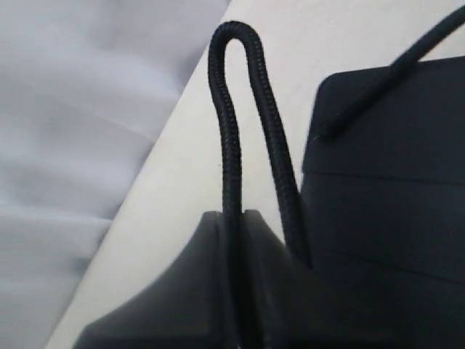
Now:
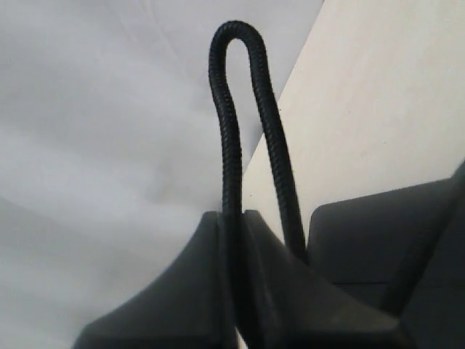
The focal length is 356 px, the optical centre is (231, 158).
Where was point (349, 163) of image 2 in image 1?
[365, 21]
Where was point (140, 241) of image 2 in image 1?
[88, 96]
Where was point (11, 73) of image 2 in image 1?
out of view
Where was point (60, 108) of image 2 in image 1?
out of view
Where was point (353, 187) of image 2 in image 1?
[366, 53]
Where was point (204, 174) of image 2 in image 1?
[170, 20]
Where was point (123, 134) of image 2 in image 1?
out of view
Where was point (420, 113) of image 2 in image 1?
out of view
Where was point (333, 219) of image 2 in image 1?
[355, 87]
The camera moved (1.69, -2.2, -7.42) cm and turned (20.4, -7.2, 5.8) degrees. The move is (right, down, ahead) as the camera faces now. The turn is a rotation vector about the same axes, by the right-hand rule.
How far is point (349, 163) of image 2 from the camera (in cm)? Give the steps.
In image 1: (365, 21)
Lens distortion: small
With the camera's turn undone = (365, 21) rotated by (-20.4, 7.2, -5.8) degrees = (398, 136)
Shift in x = 398 − 349 = 49 px
Pixels from centre = 398 − 231 = 167 px
Depth = (focal length × move right − pixels from centre × move ahead) ÷ shift = (356 × 1.69 − 167 × (-7.42)) ÷ 49 = (601.64 − (-1239.14)) ÷ 49 = 1840.78 ÷ 49 = 37.6 cm
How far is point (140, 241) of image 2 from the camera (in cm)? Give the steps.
In image 1: (88, 96)
Lens distortion: small
With the camera's turn undone = (88, 96) rotated by (-20.4, 7.2, -5.8) degrees = (138, 236)
Shift in y = 236 − 241 = -5 px, too small to triangulate
Depth by eye ≈ 49.4 cm
